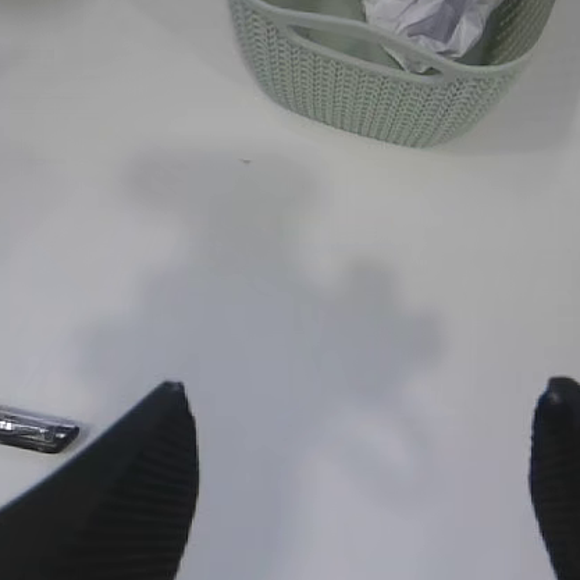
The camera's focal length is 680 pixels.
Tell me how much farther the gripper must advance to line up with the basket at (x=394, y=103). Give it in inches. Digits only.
8.9
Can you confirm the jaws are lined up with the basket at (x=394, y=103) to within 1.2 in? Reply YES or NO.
YES
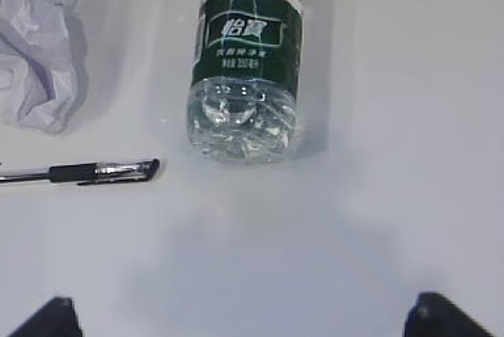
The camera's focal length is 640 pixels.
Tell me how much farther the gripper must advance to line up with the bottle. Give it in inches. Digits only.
9.4
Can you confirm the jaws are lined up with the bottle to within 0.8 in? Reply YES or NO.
YES
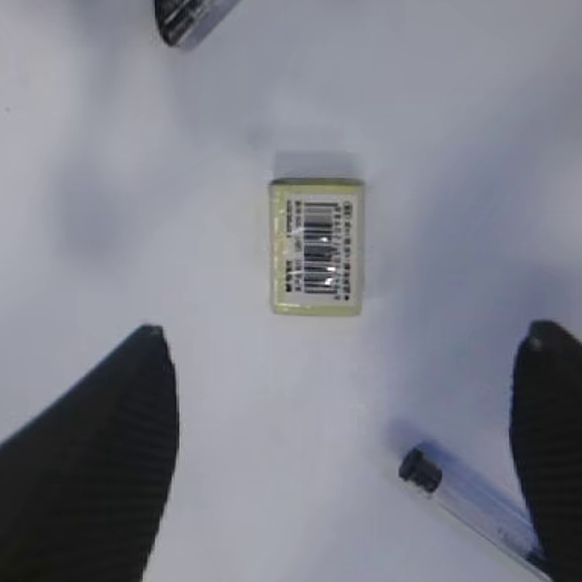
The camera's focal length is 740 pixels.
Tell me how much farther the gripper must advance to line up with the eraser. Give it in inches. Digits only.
2.1
